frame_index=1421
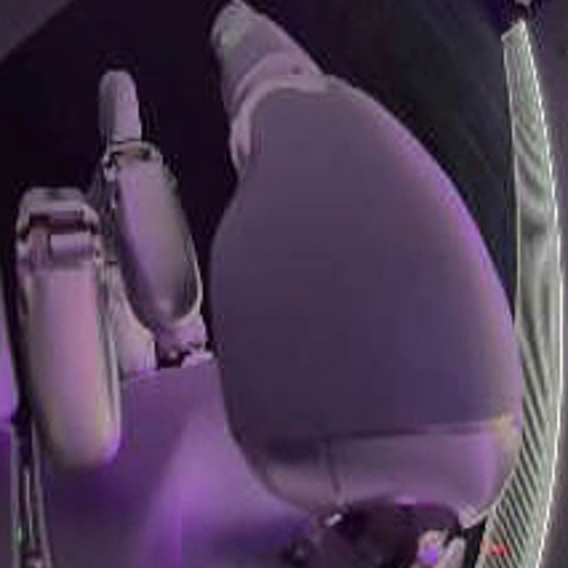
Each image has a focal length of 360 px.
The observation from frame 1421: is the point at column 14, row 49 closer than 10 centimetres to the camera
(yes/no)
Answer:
No.
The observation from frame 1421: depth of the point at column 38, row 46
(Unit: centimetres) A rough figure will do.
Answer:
Approx. 23 centimetres.
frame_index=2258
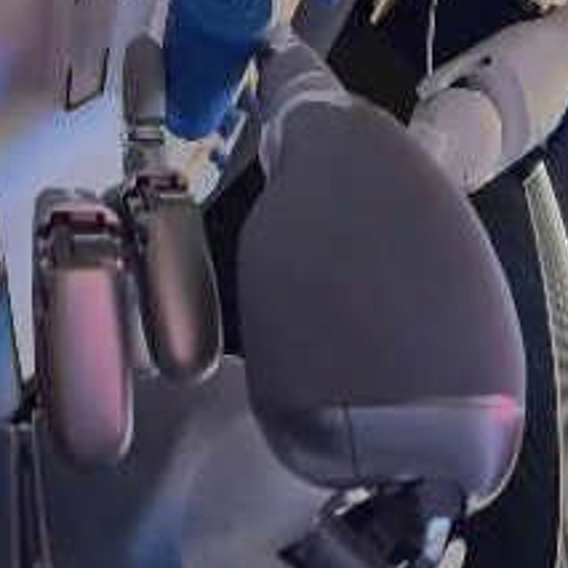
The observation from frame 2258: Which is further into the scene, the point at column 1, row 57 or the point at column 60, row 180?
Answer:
The point at column 60, row 180.
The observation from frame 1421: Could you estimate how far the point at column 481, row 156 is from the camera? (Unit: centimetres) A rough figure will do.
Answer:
Approx. 170 centimetres.
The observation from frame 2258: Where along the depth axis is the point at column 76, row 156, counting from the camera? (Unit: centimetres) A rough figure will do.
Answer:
Approx. 15 centimetres.
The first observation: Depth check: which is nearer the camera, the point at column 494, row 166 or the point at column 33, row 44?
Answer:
The point at column 33, row 44.
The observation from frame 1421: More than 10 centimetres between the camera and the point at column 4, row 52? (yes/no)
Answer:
Yes.
